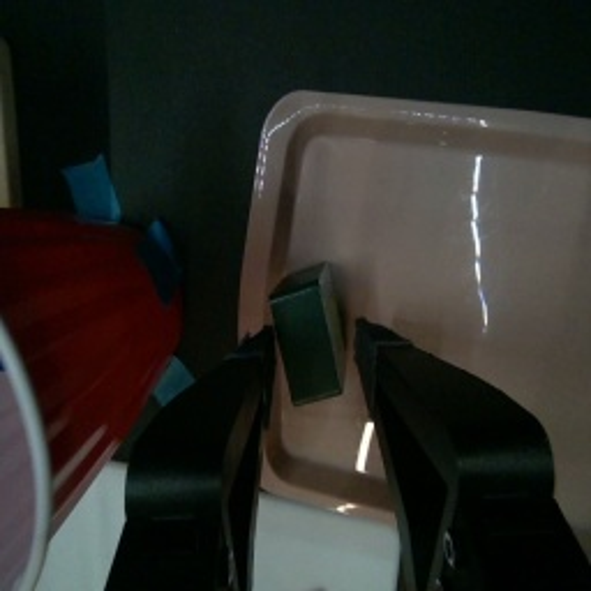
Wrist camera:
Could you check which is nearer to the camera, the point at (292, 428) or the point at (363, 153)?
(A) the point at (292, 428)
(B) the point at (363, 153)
B
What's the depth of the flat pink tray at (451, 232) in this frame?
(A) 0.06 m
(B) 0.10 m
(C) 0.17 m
C
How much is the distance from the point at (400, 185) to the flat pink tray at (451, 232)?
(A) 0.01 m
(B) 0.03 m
B
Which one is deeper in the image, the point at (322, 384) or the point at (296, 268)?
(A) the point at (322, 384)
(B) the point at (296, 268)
B
